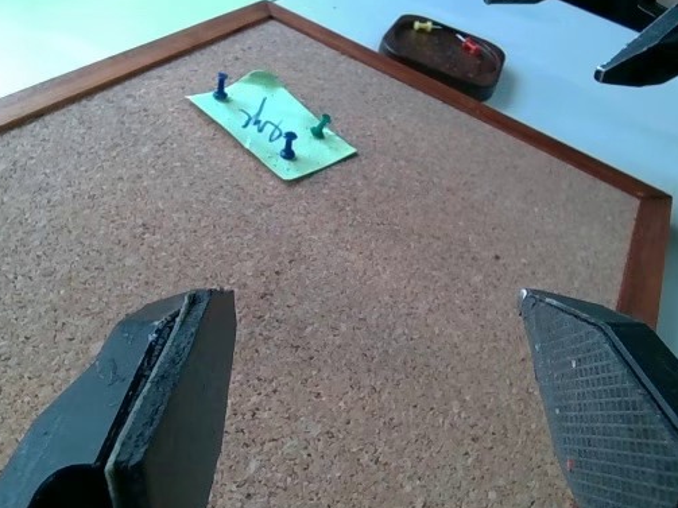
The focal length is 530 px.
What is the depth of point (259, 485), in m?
0.149
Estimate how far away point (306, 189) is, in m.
0.246
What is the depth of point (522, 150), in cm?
31.7
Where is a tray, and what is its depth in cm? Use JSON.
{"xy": [441, 74], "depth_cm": 36.9}
